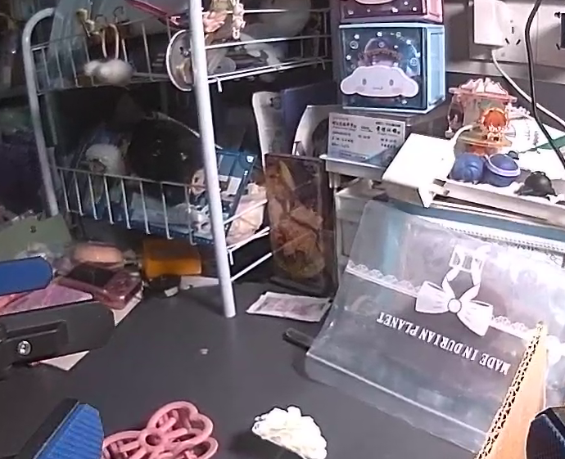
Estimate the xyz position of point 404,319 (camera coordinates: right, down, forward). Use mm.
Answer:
(104, 77, 417)

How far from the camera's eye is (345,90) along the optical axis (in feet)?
1.574

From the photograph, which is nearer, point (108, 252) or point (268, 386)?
point (268, 386)

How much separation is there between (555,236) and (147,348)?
1.325 ft

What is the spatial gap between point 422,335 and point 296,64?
35.2 cm

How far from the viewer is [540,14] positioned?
48.0cm

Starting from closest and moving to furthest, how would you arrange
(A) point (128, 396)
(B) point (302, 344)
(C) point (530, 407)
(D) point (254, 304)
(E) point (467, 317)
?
(C) point (530, 407), (E) point (467, 317), (A) point (128, 396), (B) point (302, 344), (D) point (254, 304)

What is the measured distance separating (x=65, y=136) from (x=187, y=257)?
0.285 metres

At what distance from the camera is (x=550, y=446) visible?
0.302 feet

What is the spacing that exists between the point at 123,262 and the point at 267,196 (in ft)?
0.698

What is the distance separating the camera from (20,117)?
2.613ft

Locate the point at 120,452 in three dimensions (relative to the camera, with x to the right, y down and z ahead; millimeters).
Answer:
(-120, 159, 327)

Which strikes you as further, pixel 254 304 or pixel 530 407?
pixel 254 304

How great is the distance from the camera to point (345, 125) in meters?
0.504

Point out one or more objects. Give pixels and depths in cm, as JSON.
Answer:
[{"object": "white flower clip", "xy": [289, 432], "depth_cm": 33.9}]

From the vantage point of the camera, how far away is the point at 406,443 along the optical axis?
1.157 ft

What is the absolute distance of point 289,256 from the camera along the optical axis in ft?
1.929

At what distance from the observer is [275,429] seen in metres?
0.338
